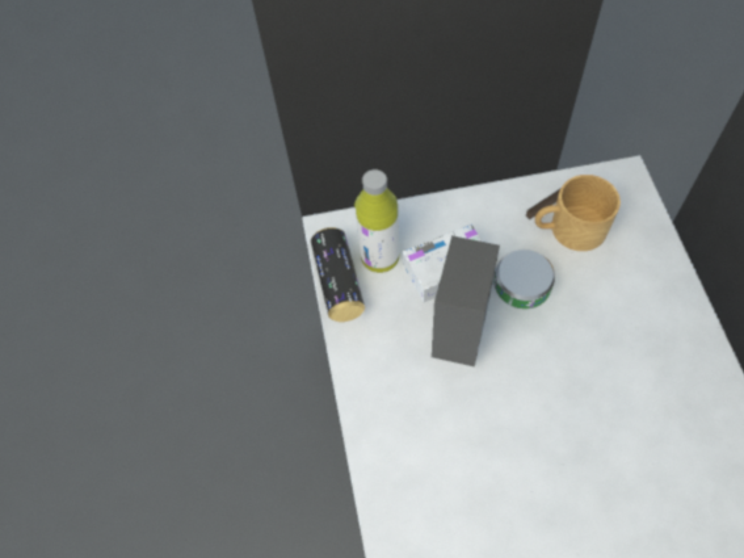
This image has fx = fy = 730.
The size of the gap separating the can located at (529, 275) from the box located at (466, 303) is 2 cm.
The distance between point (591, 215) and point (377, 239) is 35 cm.
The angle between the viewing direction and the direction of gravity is 30°.
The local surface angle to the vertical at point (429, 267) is 90°.
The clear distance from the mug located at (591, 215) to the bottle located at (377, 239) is 20 cm.
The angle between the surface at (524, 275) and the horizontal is 0°.
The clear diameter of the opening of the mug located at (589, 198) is 8 cm.
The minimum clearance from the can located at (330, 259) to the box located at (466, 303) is 10 cm.
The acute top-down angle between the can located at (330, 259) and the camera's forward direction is 9°.
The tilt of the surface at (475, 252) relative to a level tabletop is 0°.
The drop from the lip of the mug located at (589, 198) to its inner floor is 7 cm.
